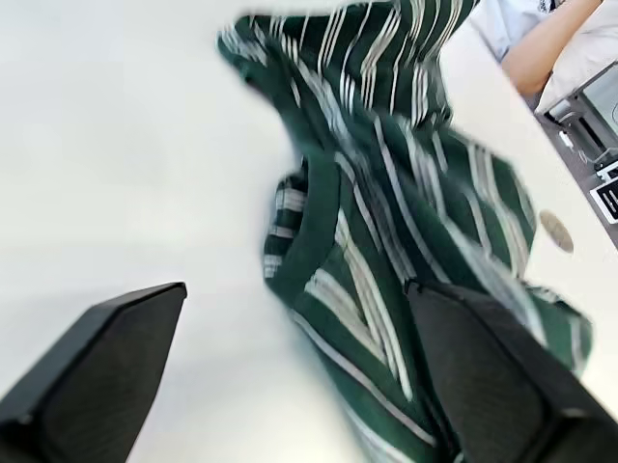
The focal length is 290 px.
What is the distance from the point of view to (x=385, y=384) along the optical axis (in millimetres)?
124

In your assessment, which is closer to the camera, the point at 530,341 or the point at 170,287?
the point at 530,341

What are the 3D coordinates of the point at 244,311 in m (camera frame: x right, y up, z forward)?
(-0.028, -0.026, 0.136)

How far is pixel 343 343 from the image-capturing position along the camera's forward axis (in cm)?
12.9

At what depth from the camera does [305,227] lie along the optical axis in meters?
0.149

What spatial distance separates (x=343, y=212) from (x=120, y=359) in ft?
0.383

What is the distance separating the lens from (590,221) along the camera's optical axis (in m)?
0.328

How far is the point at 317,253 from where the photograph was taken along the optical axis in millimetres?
143

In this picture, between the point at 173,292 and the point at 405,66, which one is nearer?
the point at 173,292

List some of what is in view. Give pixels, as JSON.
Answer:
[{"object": "T-shirt", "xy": [386, 192]}]

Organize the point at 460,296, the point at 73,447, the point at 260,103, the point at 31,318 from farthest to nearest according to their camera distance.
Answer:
the point at 260,103 → the point at 31,318 → the point at 460,296 → the point at 73,447

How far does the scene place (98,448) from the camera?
57 millimetres

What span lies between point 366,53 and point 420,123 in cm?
7.2

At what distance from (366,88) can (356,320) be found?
0.196m

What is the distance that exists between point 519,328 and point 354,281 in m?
0.080

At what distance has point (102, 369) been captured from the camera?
2.33 inches

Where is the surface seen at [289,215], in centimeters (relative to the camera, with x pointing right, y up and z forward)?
(-0.9, 2.1, 15.6)

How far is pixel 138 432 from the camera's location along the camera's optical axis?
0.073 metres
